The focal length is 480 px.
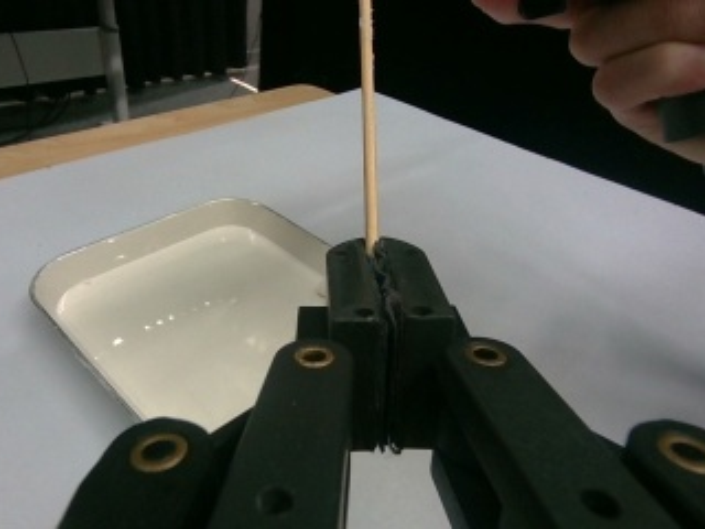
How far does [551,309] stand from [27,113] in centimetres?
210.4

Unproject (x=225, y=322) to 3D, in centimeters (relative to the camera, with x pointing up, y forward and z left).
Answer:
(-3.1, 25.4, 6.9)

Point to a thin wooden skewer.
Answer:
(366, 122)

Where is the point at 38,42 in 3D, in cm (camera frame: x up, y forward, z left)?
(68.6, 141.7, 97.2)

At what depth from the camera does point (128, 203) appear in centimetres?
33.2

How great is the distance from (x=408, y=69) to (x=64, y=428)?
0.962 meters

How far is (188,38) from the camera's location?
2.153 meters

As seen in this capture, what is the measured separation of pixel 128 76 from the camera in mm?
2023

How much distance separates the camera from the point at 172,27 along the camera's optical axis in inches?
81.28

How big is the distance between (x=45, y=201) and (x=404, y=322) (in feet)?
1.088

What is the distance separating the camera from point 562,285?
33.5cm

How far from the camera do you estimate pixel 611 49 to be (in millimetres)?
160

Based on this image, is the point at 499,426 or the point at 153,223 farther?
the point at 153,223

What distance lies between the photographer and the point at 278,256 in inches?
12.14

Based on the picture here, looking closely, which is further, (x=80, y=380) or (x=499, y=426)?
(x=80, y=380)

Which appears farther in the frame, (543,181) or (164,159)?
(543,181)

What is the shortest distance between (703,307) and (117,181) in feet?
1.410

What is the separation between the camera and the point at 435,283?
9.1 centimetres
